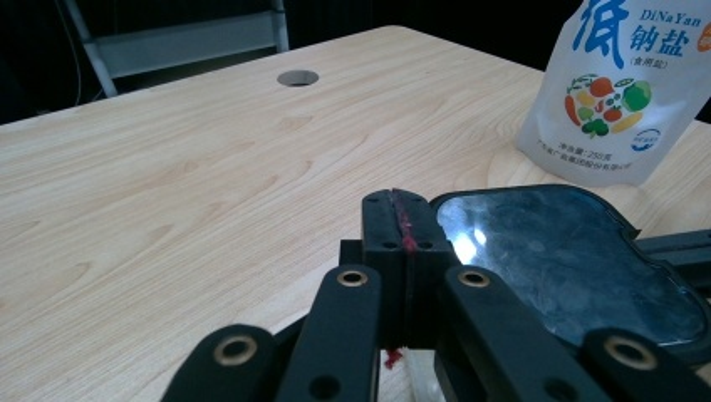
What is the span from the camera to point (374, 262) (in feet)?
0.28

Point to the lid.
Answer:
[572,258]
